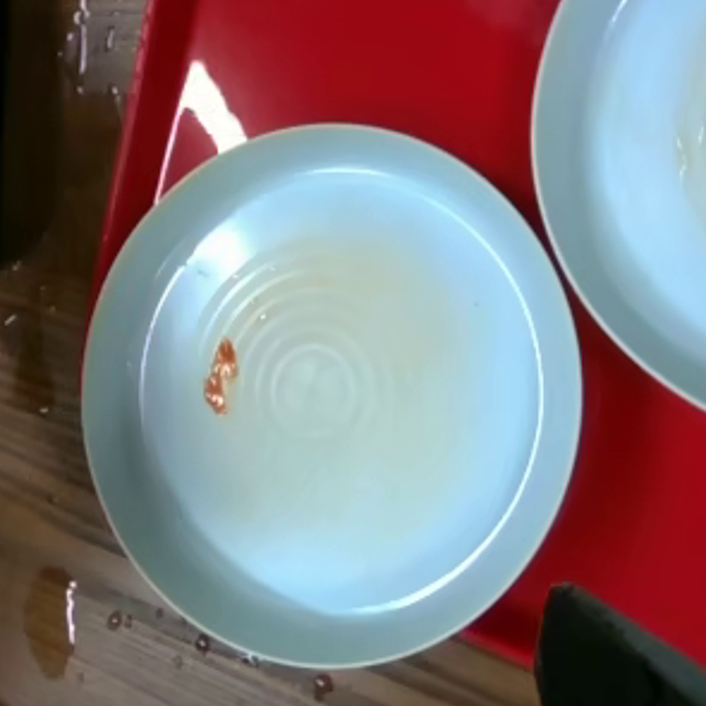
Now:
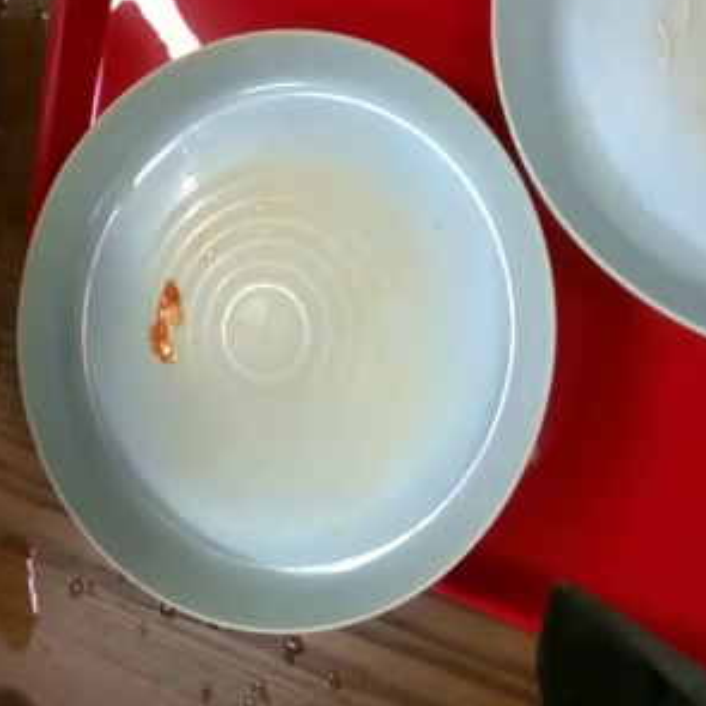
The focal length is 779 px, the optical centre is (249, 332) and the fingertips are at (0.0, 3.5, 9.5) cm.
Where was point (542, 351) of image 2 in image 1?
[568, 421]
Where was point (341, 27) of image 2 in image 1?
[392, 125]
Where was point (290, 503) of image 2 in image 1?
[328, 549]
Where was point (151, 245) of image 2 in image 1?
[210, 306]
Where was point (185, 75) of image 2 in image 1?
[248, 157]
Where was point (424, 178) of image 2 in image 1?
[464, 260]
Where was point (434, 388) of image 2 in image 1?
[467, 450]
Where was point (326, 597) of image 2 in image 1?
[358, 637]
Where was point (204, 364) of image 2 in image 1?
[254, 417]
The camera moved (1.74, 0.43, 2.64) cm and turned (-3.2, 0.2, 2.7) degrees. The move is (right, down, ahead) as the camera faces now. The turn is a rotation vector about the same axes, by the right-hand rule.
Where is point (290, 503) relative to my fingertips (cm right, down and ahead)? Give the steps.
Same point in image 1: (328, 549)
Lens distortion: small
Without the rotation = (328, 549) rotated by (3.2, -0.2, -2.7) degrees = (333, 499)
Parallax in x = 333 − 290 = 43 px
Pixels from centre = 333 − 249 = 84 px
Depth = (focal length × move right − pixels from centre × move ahead) / parallax = (779 × 1.74 − 84 × 2.64) / 43 = (1355.46 − 221.76) / 43 = 1133.7 / 43 = 26.4 cm
Right of the camera = (x − centre x) × depth / focal length = (290 − 249) × 26.4 / 779 = 1.4 cm
Down from the camera = (y − centre y) × depth / focal length = (503 − 332) × 26.4 / 779 = 5.8 cm
Offset = (right, down, depth) − fingertips = (1.4, 5.8, 26.4) − (0.0, 3.5, 9.5) = (1.4, 2.3, 16.9) cm
Between the fingers? no
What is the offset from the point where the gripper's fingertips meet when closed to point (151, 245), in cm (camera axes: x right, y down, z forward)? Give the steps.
Same point in image 1: (210, 306)
Lens distortion: small
Without the rotation = (210, 306) rotated by (3.2, -0.2, -2.7) degrees = (205, 264)
Parallax in x = 205 − 151 = 54 px
Pixels from centre = 205 − 249 = -44 px
Depth = (focal length × move right − pixels from centre × move ahead) / parallax = (779 × 1.74 − (-44) × 2.64) / 54 = (1355.46 − (-116.16)) / 54 = 1471.62 / 54 = 27.3 cm
Right of the camera = (x − centre x) × depth / focal length = (151 − 249) × 27.3 / 779 = -3.4 cm
Down from the camera = (y − centre y) × depth / focal length = (245 − 332) × 27.3 / 779 = -3.0 cm
Offset = (right, down, depth) − fingertips = (-3.4, -3.0, 27.3) − (0.0, 3.5, 9.5) = (-3.4, -6.5, 17.8) cm
Between the fingers? no
